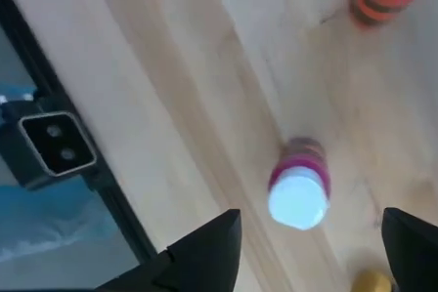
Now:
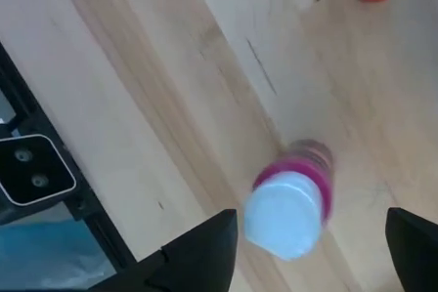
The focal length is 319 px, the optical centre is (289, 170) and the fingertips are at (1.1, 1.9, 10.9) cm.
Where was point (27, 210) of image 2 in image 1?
[59, 179]
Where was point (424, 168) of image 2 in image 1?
[395, 167]
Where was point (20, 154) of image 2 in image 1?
[50, 130]
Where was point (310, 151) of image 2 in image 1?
[308, 148]
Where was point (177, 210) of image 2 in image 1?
[187, 189]
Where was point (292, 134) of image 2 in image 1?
[292, 131]
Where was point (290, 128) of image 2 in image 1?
[290, 126]
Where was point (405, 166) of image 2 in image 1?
[380, 164]
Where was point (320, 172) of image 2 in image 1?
[321, 167]
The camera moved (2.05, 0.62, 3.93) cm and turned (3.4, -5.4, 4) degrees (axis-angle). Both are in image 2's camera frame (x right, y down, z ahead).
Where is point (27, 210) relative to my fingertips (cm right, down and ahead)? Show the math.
Match in image 1: (59, 179)
Lens distortion: small
Without the rotation = (59, 179) rotated by (-3.4, 5.4, -4) degrees = (103, 211)
Parallax in x = 103 − 27 = 76 px
Pixels from centre = 103 − 289 = -186 px
Depth = (focal length × move right − pixels from centre × move ahead) ÷ parallax = (319 × 2.05 − (-186) × 3.93) ÷ 76 = (653.95 − (-730.98)) ÷ 76 = 1384.93 ÷ 76 = 18.2 cm
Right of the camera ≈ -15.2 cm
Down from the camera ≈ 2.3 cm
From the fingertips = (right, down, depth) − fingertips = (-15.2, 2.3, 18.2) − (1.1, 1.9, 10.9) = (-16.3, 0.4, 7.3) cm
If I closed now, would that point be between the fingertips? no
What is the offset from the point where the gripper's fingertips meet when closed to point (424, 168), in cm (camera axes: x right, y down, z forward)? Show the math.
Match in image 1: (395, 167)
Lens distortion: small
Without the rotation = (395, 167) rotated by (-3.4, 5.4, -4) degrees = (430, 177)
Parallax in y = 177 − 168 = 9 px, too small to triangulate
Depth by eye ≈ 18.9 cm
Right of the camera = (x − centre x) × depth ÷ focal length = (424 − 289) × 18.9 ÷ 319 = 8.0 cm
Down from the camera = (y − centre y) × depth ÷ focal length = (168 − 170) × 18.9 ÷ 319 = -0.1 cm
From the fingertips = (right, down, depth) − fingertips = (8.0, -0.1, 18.9) − (1.1, 1.9, 10.9) = (6.9, -2.0, 8.0) cm
If I closed now, would that point be between the fingertips? no
